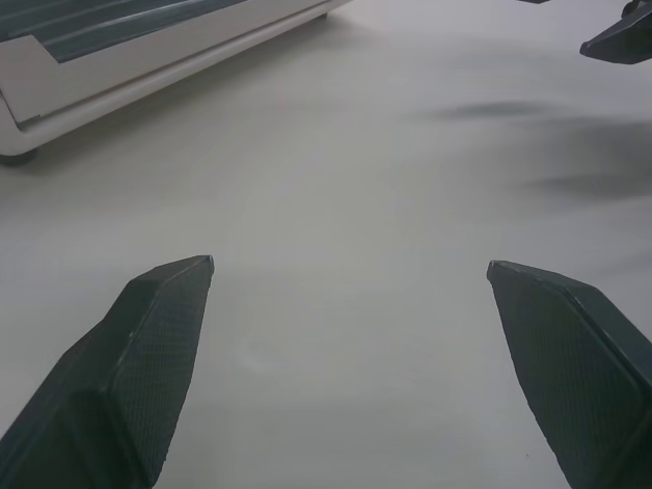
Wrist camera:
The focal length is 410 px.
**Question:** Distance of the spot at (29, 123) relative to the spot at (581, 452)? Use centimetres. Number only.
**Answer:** 21.8

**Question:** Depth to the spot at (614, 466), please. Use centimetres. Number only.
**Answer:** 6.1

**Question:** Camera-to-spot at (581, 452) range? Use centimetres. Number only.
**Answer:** 6.6

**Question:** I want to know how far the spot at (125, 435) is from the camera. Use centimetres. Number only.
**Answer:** 6.0

